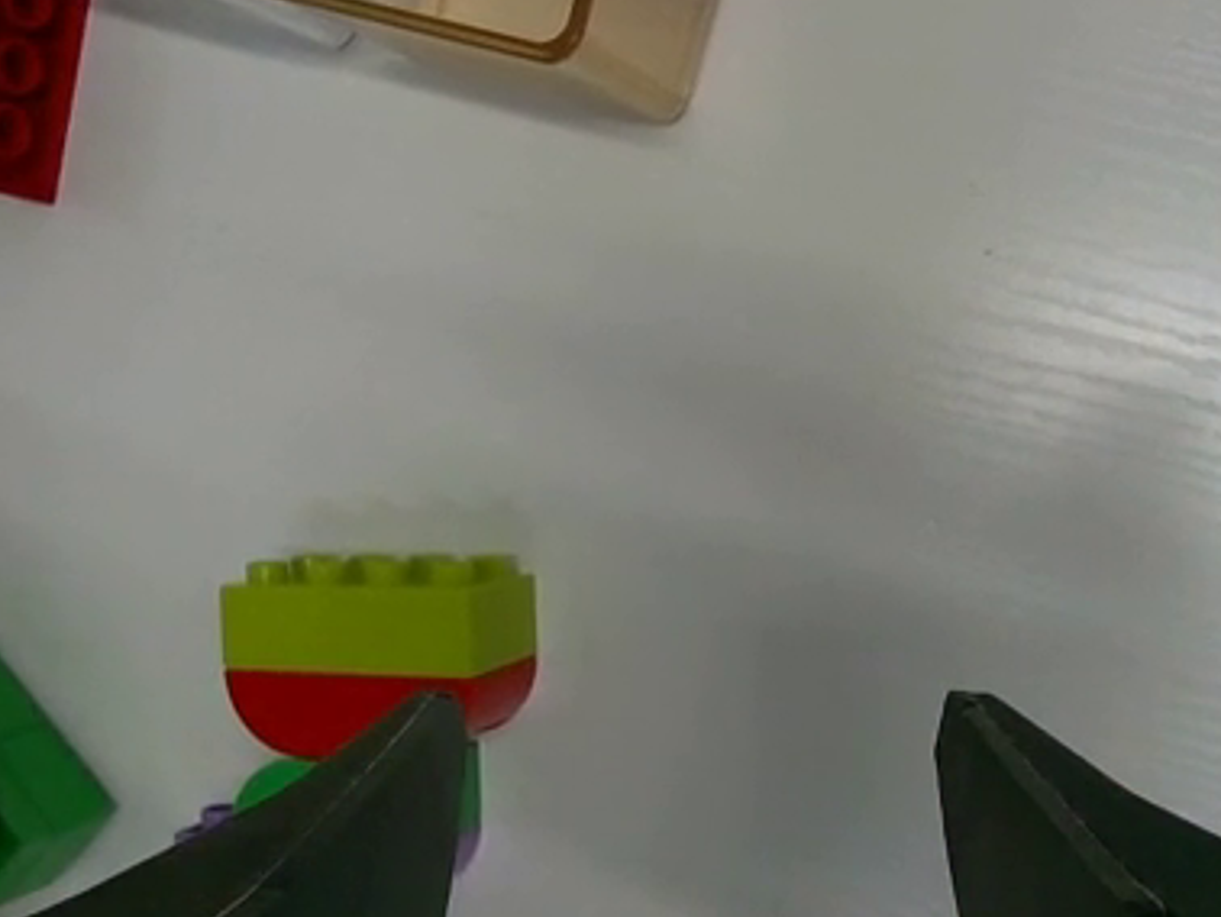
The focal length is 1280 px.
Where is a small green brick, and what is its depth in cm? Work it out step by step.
Pixel: (444, 618)
Edges: (224, 616), (534, 616)
Size in the image = 534 − 224 = 310 px
Physical size ≈ 6.9 cm
Distance = focal length × physical size / size in the image = 1280 × 6.9 / 310 = 28.5 cm
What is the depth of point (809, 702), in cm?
27.6
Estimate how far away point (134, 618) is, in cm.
33.0
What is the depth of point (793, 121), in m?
0.269
